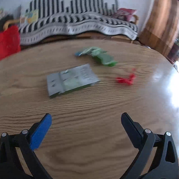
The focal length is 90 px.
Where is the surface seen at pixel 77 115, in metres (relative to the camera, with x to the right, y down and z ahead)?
(-0.021, 0.045, 0.145)

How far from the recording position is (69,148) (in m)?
0.110

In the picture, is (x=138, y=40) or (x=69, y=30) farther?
(x=138, y=40)

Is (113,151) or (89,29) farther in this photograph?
(89,29)

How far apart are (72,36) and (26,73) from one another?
73.6 cm

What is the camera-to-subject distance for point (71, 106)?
15.3 cm

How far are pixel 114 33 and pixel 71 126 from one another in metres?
1.036

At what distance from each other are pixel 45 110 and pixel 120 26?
1.084m

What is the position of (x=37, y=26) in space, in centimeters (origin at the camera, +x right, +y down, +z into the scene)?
(-49.7, -61.3, 53.7)

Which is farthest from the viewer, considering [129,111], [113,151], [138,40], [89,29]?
[138,40]

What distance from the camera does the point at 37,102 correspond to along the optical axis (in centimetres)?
14.8

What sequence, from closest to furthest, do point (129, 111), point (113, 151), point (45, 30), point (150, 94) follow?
1. point (113, 151)
2. point (129, 111)
3. point (150, 94)
4. point (45, 30)

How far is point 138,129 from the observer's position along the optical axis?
70 mm

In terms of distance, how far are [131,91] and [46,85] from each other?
0.652 feet

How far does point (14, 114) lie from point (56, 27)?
0.822 m

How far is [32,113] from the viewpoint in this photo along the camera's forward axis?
0.436 feet

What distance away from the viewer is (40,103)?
0.147 meters

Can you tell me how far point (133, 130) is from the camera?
76 millimetres

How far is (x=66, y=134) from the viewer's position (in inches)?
4.83

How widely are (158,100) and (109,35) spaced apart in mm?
912

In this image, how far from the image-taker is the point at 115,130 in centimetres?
13.5

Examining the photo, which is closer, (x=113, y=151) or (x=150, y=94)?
(x=113, y=151)

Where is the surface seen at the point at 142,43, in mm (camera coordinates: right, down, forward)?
(1408, -1207, 1683)
